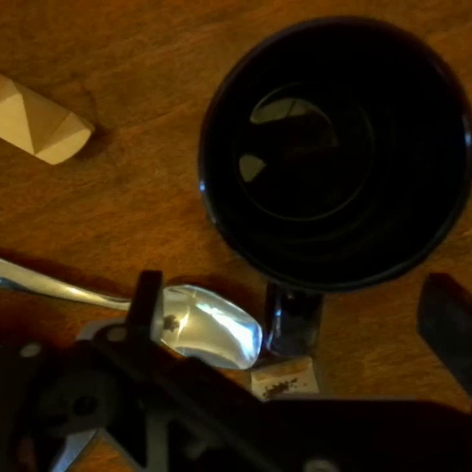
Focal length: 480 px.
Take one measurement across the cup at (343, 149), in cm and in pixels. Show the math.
Actual size ≈ 8.0 cm
Opposite edges: (229, 244), (446, 65)
Size in the image = √((446 − 229)² + (244 − 65)²) = 281 px
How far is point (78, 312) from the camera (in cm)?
26.2
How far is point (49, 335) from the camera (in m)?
0.267
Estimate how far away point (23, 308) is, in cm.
26.5
